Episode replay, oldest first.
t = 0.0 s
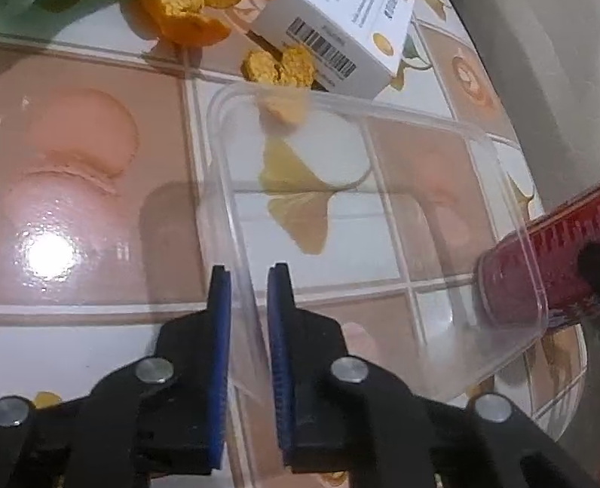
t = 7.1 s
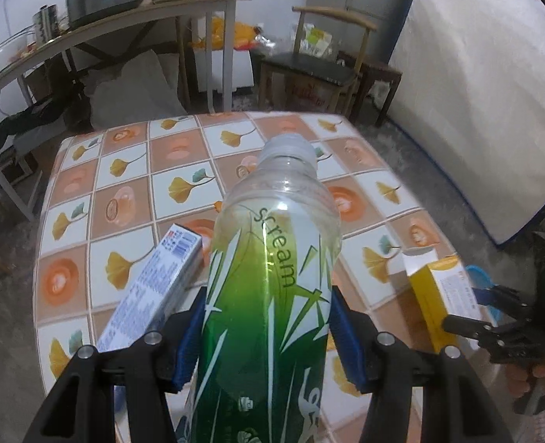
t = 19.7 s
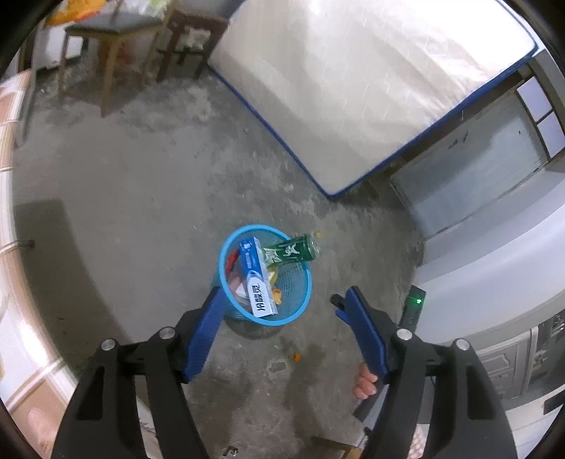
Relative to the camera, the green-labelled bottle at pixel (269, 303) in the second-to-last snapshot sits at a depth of 0.087 metres.
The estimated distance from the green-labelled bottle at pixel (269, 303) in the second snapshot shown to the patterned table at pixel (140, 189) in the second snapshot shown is 0.298 metres.
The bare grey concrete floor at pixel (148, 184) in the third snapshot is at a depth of 0.629 metres.
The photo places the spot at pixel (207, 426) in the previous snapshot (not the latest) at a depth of 0.061 metres.
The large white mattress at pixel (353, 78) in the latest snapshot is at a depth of 0.800 metres.
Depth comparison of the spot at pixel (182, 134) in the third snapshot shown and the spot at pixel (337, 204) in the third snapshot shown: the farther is the spot at pixel (337, 204) in the third snapshot shown.
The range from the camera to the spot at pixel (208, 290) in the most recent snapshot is 0.619 metres.
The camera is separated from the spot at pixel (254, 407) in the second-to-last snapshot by 0.065 metres.
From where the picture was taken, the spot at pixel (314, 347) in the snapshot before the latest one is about 0.085 metres away.
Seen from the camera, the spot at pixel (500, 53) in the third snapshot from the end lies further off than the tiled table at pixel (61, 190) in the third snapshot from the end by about 1.347 metres.
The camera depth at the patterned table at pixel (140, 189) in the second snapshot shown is 0.305 metres.
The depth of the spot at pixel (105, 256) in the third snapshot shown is 0.462 metres.
